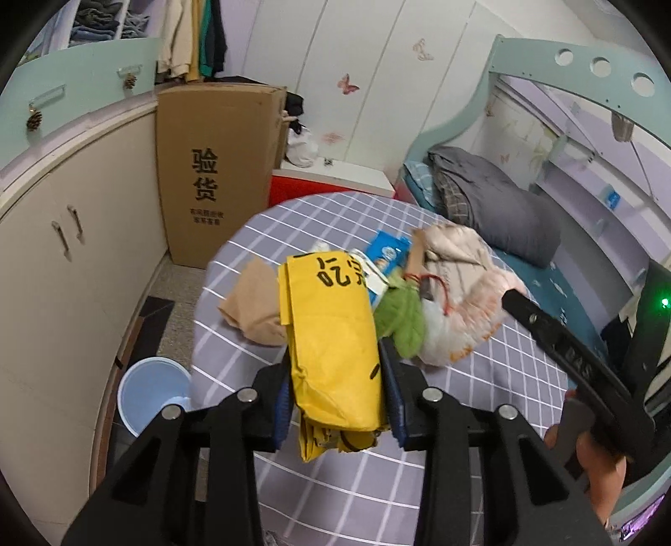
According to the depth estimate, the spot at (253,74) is 1.040 m from the camera.
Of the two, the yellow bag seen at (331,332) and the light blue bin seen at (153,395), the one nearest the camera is the yellow bag.
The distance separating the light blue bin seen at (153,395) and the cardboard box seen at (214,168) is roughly 0.809 m.
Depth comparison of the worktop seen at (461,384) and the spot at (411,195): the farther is the spot at (411,195).
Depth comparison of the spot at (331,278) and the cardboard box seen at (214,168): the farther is the cardboard box seen at (214,168).
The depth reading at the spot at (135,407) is 0.502 m.
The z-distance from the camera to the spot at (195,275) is 1.098 m.
